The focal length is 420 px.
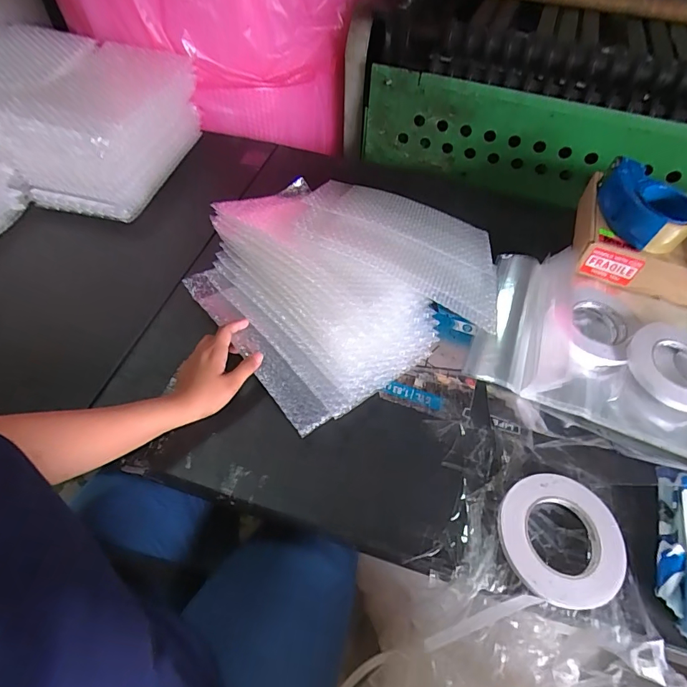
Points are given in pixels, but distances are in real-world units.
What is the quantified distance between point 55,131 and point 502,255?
723 mm

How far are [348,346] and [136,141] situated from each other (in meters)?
0.507

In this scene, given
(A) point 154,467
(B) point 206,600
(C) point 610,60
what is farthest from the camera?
(C) point 610,60

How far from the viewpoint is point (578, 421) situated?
0.559 m

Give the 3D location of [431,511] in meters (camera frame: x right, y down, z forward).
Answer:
(0.100, 0.191, 0.483)

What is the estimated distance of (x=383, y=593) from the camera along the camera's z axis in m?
0.748

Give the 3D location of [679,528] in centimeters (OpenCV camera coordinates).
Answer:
(36.9, 20.3, 46.6)

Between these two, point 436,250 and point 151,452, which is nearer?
point 151,452

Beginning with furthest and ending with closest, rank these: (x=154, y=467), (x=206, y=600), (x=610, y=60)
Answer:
(x=610, y=60) → (x=154, y=467) → (x=206, y=600)

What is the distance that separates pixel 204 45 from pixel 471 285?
0.653m

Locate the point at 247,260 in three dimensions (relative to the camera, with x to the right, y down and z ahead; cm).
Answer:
(-13.8, -11.9, 60.8)

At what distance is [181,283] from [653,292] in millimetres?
729

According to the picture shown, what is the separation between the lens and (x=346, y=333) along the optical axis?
52.7 centimetres

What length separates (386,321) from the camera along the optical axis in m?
0.549

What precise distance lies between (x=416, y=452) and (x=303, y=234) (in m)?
0.315

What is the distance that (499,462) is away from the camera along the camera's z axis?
51.9 centimetres

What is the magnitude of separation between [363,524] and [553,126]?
82.7 centimetres

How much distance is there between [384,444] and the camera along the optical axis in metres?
0.531

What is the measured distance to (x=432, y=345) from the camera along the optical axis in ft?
2.002

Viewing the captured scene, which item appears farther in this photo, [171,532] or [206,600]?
[171,532]

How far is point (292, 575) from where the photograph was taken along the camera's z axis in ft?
1.561

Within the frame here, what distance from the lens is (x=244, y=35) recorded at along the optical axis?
0.778 meters

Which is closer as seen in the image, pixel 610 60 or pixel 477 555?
pixel 477 555
